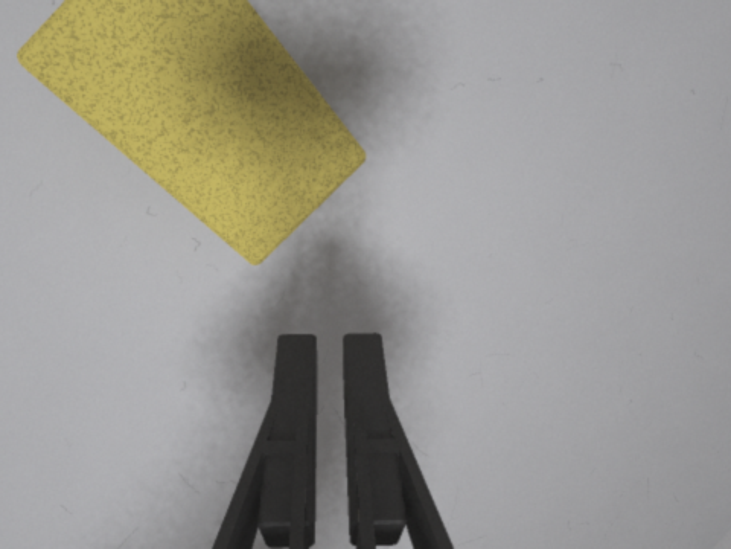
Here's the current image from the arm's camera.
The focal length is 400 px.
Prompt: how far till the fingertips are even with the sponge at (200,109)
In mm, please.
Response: 63 mm ahead.

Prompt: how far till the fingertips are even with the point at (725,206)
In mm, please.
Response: 164 mm ahead.

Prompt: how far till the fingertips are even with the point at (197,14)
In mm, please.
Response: 72 mm ahead.

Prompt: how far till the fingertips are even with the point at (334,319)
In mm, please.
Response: 77 mm ahead.

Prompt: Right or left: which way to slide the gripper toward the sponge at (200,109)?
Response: Left, as far as I can tell.

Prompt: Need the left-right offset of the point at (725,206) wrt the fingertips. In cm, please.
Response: 27.5 cm to the right, more or less.

